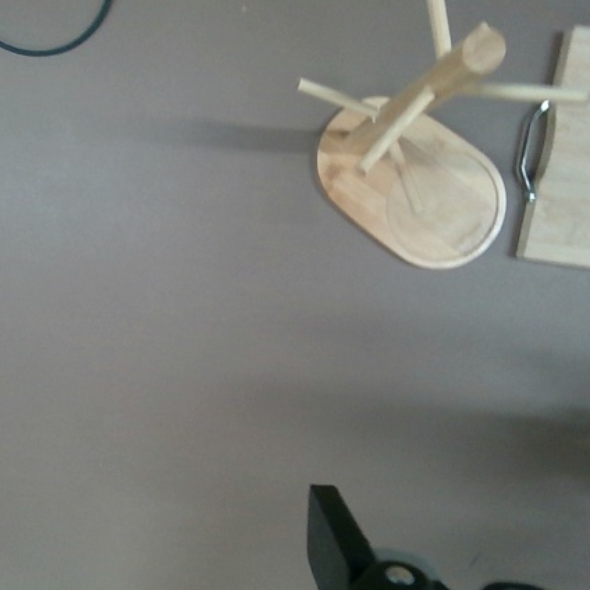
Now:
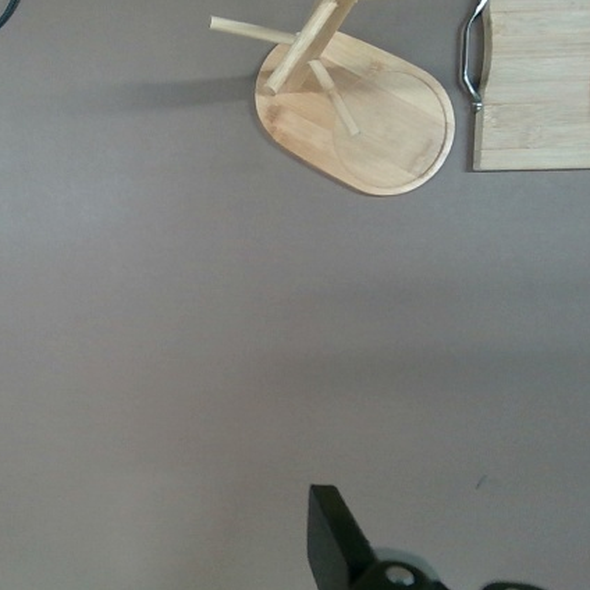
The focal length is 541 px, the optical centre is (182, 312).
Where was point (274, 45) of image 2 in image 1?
[343, 108]
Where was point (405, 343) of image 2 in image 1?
[424, 413]
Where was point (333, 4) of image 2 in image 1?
[431, 96]
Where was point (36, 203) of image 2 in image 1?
[85, 220]
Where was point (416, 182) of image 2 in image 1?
[459, 260]
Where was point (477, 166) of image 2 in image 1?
[521, 254]
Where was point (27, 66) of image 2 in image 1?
[99, 85]
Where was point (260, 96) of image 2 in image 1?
[323, 153]
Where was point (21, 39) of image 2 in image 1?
[98, 59]
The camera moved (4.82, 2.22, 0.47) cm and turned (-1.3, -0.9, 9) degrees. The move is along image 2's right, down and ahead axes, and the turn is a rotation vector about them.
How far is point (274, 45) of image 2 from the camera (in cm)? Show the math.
Same point in image 1: (343, 108)
Lens distortion: small
With the camera's turn undone = (343, 108) rotated by (1.3, 0.9, -9) degrees = (318, 69)
Shift in x = 318 - 274 = 44 px
Pixels from centre = 318 - 182 = 136 px
Depth = (focal length × move right - pixels from centre × move ahead) / shift = (541 × 4.82 - 136 × 0.47) / 44 = (2607.62 - 63.92) / 44 = 2543.7 / 44 = 57.8 cm
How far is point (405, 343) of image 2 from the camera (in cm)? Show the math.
Same point in image 1: (424, 413)
Lens distortion: small
With the camera's turn undone = (424, 413) rotated by (1.3, 0.9, -9) degrees = (445, 361)
Shift in x = 445 - 405 = 40 px
Pixels from centre = 445 - 182 = 263 px
Depth = (focal length × move right - pixels from centre × move ahead) / shift = (541 × 4.82 - 263 × 0.47) / 40 = (2607.62 - 123.61) / 40 = 2484.01 / 40 = 62.1 cm
